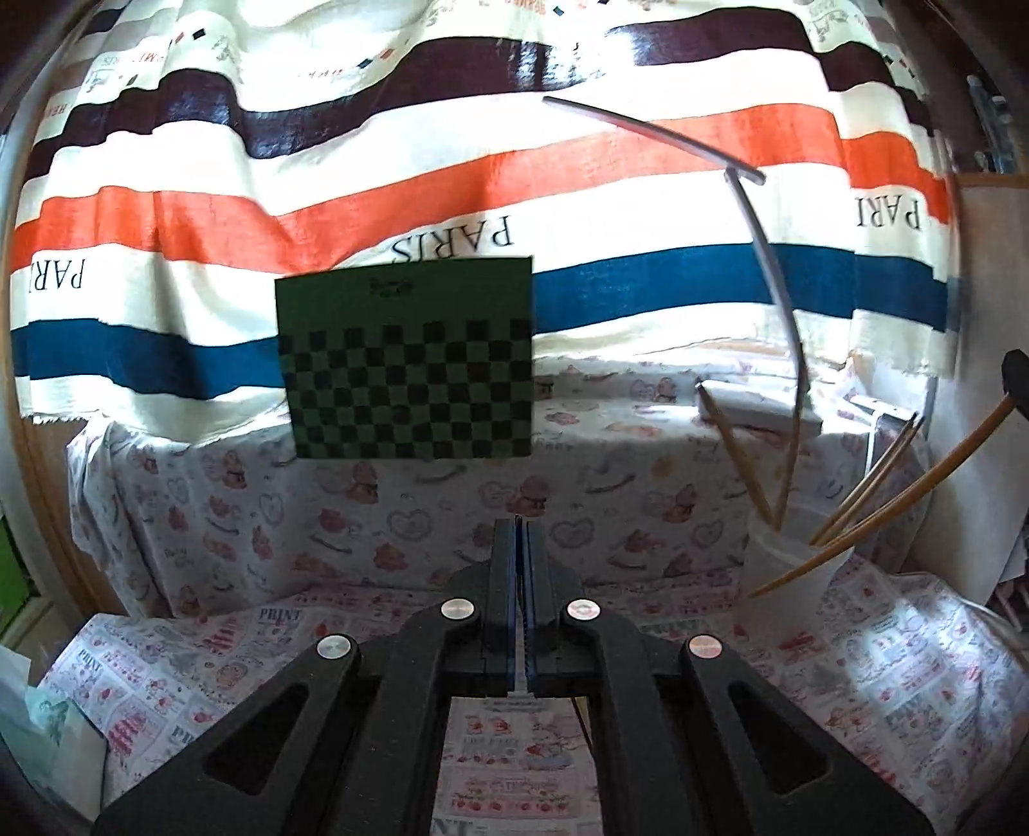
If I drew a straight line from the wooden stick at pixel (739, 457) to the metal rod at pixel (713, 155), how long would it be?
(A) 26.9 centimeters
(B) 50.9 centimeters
(A)
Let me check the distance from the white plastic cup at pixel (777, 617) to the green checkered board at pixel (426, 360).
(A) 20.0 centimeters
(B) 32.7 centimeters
(B)
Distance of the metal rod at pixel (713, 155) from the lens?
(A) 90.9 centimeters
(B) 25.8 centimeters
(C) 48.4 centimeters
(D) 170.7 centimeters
(B)
